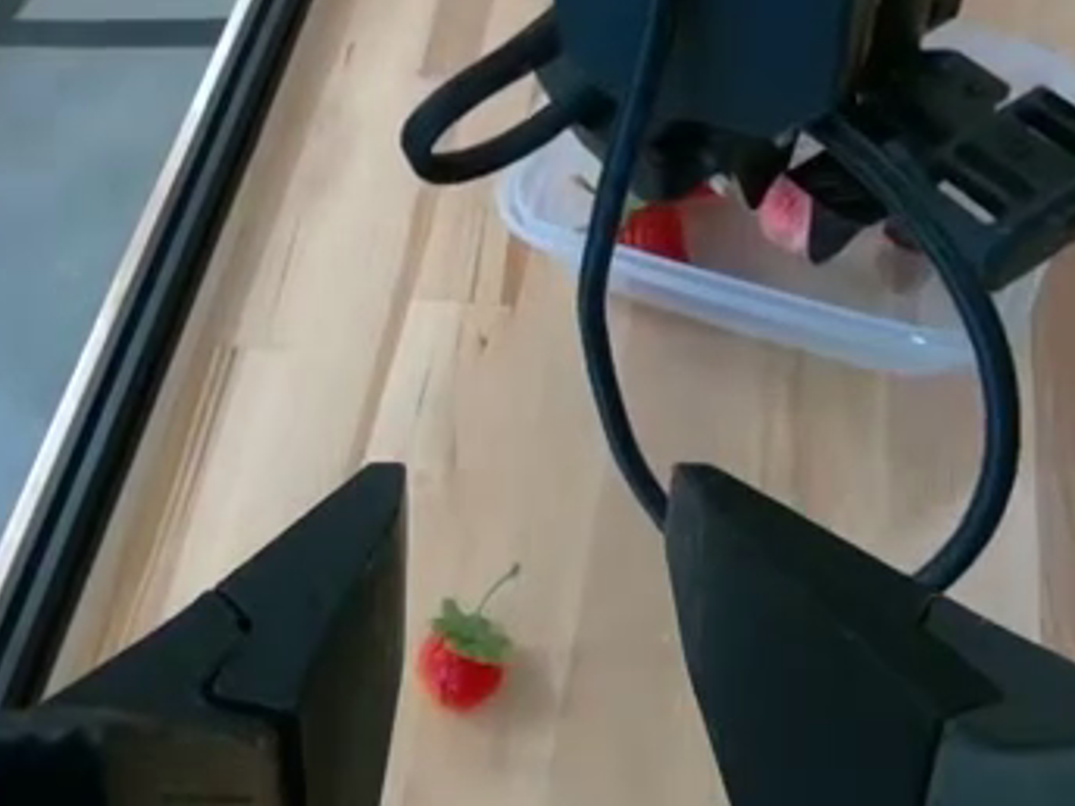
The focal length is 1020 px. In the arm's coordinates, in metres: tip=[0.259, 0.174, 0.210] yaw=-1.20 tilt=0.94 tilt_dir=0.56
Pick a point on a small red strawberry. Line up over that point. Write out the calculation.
Small red strawberry: at (467, 648)
Going straight down, the gripper lands at: (703, 803)
Gap right in the image ≈ -0.066 m
Gap up in the image ≈ 0.046 m
Image right, in the arm's axes = (cos(yaw), sin(yaw)) = (cos(-1.20), sin(-1.20)) = (0.362, -0.932)
Image up, in the arm's axes = (-sin(yaw), cos(yaw)) = (0.932, 0.362)
Move = gap right × image right + gap up × image up = -0.066 × (0.362, -0.932) + 0.046 × (0.932, 0.362) = (0.019, 0.078) m
Target = tip + move = (0.259, 0.174) + (0.019, 0.078) = (0.278, 0.252) m
Length of the move = √(0.019² + 0.078²) = 0.080 m
Lined up already (within 0.02 m)? 0.080 ≥ 0.02, so no
